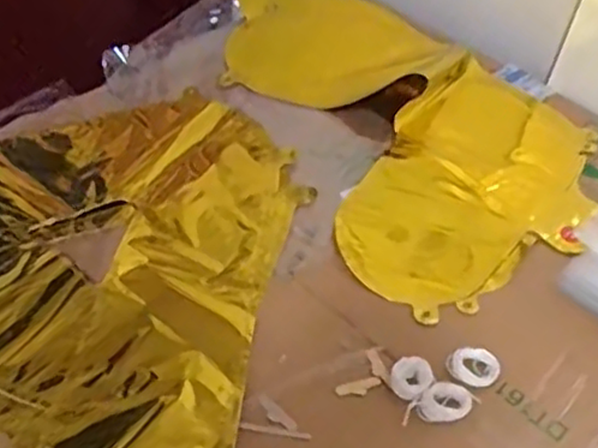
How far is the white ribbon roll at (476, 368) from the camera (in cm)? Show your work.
Endpoints: (446, 366), (500, 366)
Real size ≈ 3.3 cm
Apparent size = 500 − 446 = 54 px
Focal length ≈ 730 px
Distance = focal length × real size / apparent size = 730 × 3.3 / 54 = 44.6 cm
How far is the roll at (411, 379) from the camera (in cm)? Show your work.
Endpoints: (393, 393), (426, 360)
Real size ≈ 2.7 cm
Apparent size = √((426 − 393)² + (393 − 360)²) = 47 px
Distance = focal length × real size / apparent size = 730 × 2.7 / 47 = 41.9 cm
